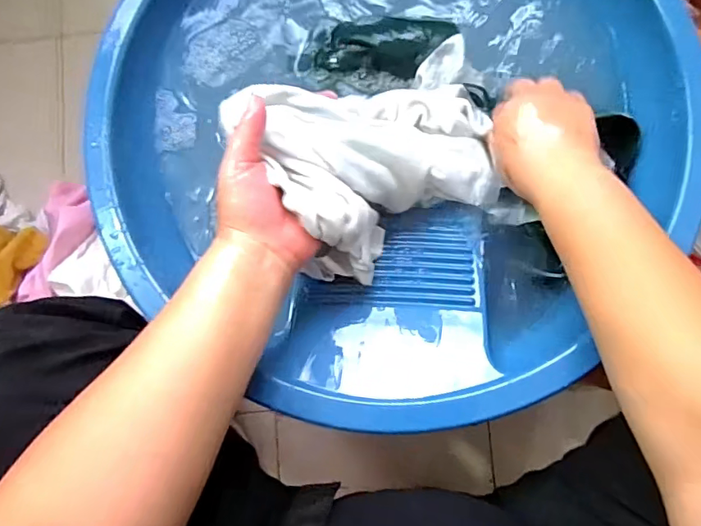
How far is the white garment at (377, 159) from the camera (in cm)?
40.5
